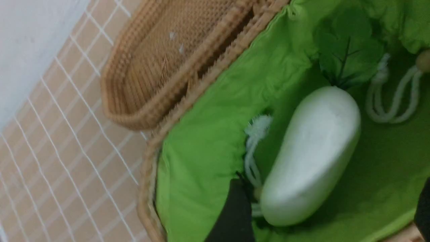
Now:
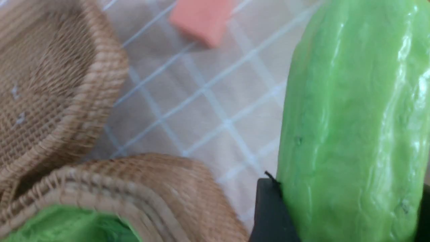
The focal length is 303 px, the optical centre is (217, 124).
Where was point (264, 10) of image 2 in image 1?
out of view
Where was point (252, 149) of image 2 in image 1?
out of view
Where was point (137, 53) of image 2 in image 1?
out of view
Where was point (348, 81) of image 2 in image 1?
out of view
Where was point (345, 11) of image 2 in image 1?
out of view
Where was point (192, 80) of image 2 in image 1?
out of view
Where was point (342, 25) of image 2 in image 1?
out of view
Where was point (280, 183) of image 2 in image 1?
on the gripper
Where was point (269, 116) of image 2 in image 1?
out of view
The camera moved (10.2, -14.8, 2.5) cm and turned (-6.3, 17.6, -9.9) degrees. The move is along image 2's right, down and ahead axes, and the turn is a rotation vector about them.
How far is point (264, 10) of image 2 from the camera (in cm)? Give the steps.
Match in image 1: out of view, so can't triangulate
Estimated depth ~ 24.2 cm
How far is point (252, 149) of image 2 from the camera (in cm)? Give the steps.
Match in image 1: out of view, so can't triangulate
Estimated depth ~ 25.1 cm
